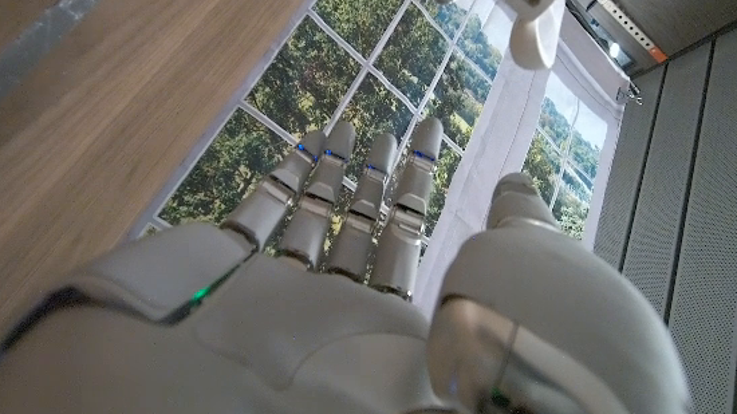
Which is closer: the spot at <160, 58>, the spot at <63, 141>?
the spot at <63, 141>
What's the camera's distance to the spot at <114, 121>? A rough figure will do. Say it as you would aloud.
twenty-six centimetres
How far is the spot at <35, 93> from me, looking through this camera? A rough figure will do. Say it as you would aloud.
eighteen centimetres
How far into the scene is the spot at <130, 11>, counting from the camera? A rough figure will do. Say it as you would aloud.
twenty-one centimetres
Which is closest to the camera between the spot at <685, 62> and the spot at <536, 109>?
the spot at <536, 109>
